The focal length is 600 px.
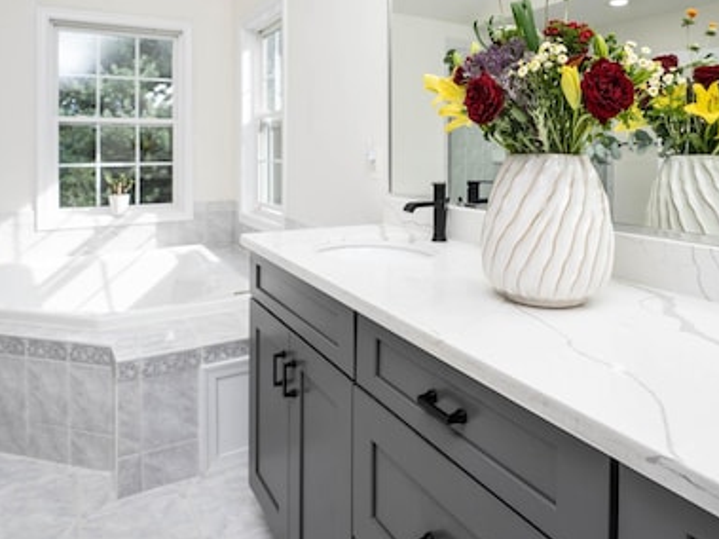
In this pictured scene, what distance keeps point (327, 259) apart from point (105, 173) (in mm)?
3011

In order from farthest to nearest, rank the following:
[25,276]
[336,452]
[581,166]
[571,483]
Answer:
[25,276]
[336,452]
[581,166]
[571,483]

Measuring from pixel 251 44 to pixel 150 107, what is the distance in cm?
84

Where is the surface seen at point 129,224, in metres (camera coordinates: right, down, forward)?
(-1.48, -0.30, 3.99)

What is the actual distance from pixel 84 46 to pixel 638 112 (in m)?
3.77

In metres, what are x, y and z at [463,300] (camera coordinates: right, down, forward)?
(0.19, 0.06, 1.10)

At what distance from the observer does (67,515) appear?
210 cm

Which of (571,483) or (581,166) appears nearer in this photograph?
(571,483)

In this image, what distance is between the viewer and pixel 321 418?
136 centimetres

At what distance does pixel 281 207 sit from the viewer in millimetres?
3617

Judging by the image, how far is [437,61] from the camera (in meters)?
1.85

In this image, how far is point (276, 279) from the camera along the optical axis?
164cm

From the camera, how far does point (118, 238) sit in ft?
13.0

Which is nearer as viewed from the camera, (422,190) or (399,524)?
(399,524)

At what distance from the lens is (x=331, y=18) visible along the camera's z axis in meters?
2.61

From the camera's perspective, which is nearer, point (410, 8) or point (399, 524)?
point (399, 524)

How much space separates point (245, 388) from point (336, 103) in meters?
1.26

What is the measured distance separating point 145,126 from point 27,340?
2106 millimetres

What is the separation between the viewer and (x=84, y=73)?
12.8 ft

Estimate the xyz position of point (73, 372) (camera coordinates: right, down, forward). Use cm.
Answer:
(-105, 37, 233)

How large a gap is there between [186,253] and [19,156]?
1129 mm

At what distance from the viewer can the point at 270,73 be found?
3775 millimetres

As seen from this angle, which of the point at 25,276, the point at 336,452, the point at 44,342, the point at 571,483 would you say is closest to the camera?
the point at 571,483
